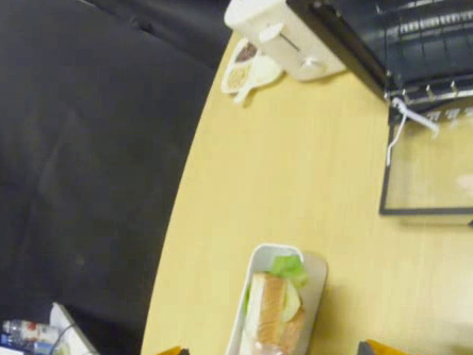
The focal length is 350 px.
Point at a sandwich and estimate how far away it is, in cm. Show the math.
Position in the image: (275, 310)
Edge pixels: (244, 323), (300, 330)
Apparent size = sqrt((300 - 244)^2 + (330 - 323)^2) = 56 px
True size: about 4.8 cm
Distance from the camera = focal length * true size / apparent size = 350 * 4.8 / 56 = 30.0 cm
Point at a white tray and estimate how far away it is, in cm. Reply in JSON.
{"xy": [270, 249], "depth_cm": 37.5}
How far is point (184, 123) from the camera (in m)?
0.904
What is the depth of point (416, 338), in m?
0.277
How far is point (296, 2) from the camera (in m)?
0.209
